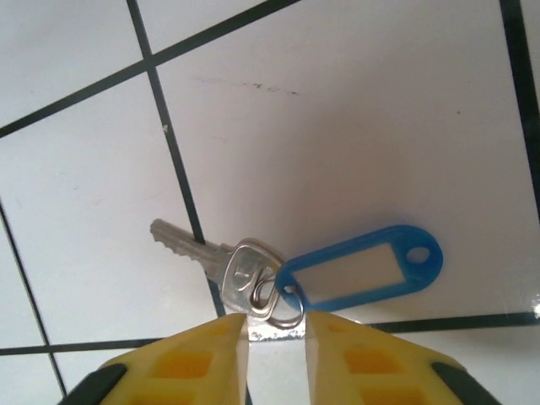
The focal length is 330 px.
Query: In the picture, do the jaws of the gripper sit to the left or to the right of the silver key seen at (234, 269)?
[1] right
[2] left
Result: 1
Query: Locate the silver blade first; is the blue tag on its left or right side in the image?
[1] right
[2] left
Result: 1
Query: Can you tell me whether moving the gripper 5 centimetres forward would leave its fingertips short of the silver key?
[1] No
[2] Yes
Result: 1
